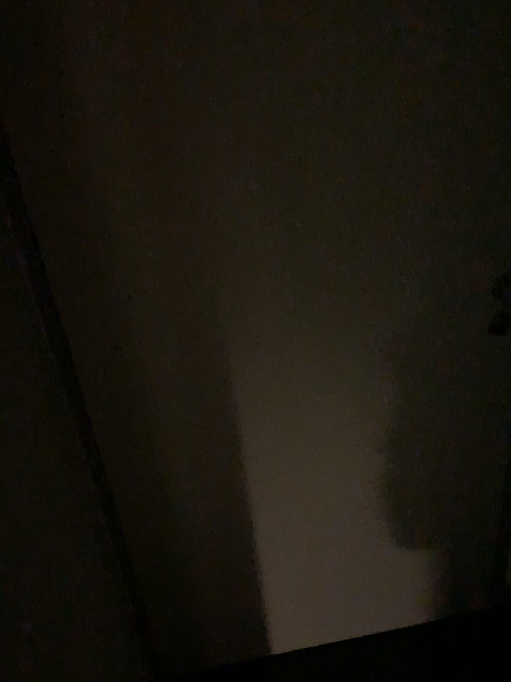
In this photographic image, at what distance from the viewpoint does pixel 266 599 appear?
1474 mm

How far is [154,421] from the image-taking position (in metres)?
1.18

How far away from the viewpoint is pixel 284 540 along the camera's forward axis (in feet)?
4.55

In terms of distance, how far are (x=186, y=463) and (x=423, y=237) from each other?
682 mm

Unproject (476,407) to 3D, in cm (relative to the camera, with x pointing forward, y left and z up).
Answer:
(127, -50, -17)

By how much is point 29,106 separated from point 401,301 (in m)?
0.75

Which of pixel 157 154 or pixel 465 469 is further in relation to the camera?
pixel 465 469

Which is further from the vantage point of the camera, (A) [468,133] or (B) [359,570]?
(B) [359,570]

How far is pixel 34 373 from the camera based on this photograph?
3.12 ft

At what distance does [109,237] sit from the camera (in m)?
0.99

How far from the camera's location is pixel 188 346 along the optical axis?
1112 millimetres

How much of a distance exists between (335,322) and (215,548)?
25.4 inches

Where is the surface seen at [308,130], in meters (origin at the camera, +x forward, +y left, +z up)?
(0.96, -0.09, 0.34)

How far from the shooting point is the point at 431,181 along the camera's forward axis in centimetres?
104

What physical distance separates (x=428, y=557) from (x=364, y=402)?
56cm

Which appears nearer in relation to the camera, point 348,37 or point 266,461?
point 348,37

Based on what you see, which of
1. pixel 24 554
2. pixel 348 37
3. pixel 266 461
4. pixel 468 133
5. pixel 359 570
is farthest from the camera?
pixel 359 570

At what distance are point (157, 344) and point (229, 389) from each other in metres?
0.18

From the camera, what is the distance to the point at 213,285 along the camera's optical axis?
1062 mm

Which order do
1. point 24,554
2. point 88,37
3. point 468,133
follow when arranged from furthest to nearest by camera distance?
point 468,133 > point 88,37 > point 24,554

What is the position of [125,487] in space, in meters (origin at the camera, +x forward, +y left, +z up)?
(1.25, 0.28, -0.34)

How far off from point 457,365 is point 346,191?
461 mm

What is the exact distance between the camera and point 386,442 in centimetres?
129
